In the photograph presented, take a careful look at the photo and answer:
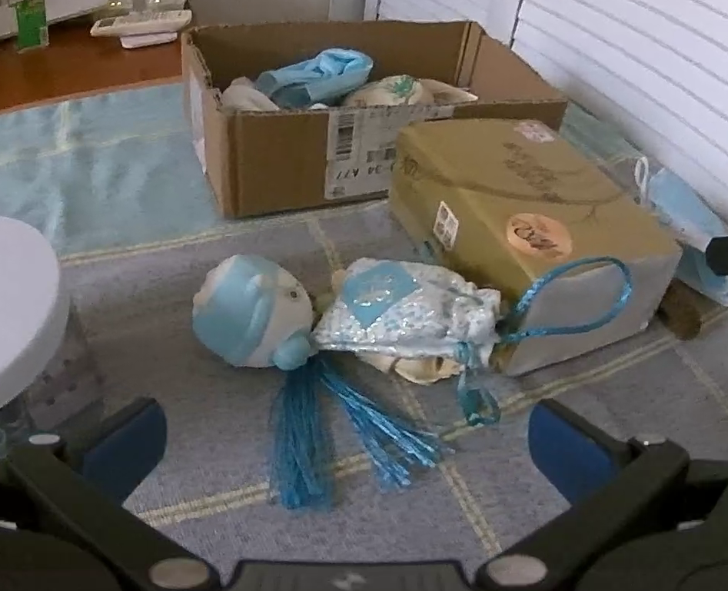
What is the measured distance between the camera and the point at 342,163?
1.028 ft

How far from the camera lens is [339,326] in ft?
0.763

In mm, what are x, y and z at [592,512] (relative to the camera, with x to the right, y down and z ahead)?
(32, 31, 72)

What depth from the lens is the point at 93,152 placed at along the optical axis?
356 millimetres

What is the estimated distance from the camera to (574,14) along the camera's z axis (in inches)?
19.54

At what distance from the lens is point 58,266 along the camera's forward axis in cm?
18.2

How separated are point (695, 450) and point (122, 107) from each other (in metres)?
0.445

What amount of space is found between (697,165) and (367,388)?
360 millimetres

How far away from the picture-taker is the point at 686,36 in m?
0.385

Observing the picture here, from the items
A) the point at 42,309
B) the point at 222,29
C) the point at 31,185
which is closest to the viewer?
the point at 42,309

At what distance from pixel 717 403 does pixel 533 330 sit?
0.127m

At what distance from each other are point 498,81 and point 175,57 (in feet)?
1.409

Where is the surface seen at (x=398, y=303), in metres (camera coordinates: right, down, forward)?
(0.014, 0.003, 0.224)

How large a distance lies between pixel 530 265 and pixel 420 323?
5.0cm

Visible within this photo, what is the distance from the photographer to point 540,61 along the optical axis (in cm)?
56.4

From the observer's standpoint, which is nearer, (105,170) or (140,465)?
(140,465)

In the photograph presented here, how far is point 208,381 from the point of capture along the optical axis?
239 millimetres

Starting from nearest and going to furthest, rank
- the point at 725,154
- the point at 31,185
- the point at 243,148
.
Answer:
the point at 243,148, the point at 31,185, the point at 725,154

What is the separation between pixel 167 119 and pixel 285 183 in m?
0.150

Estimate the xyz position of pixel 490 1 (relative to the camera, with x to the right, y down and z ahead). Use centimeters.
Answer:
(16.6, -37.9, 65.9)

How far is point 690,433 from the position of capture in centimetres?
23.8

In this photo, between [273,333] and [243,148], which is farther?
[243,148]
